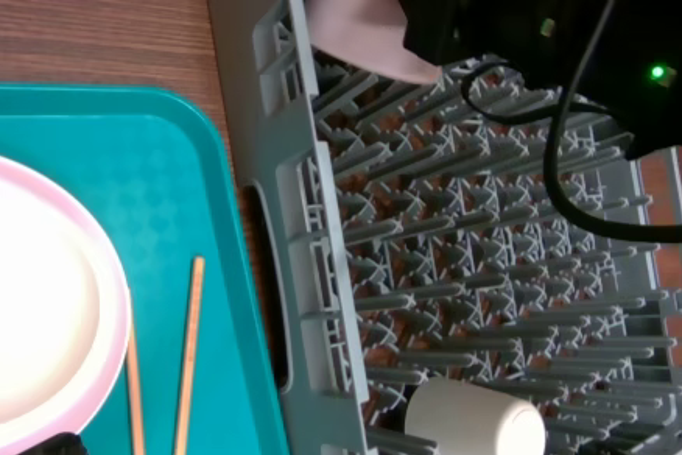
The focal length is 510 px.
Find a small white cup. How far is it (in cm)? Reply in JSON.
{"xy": [483, 426], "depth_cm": 35.5}
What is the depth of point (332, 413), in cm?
32.8
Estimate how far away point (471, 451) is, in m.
0.361
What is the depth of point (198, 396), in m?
0.350
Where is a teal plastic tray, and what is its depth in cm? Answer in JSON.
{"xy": [123, 142], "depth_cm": 34.0}
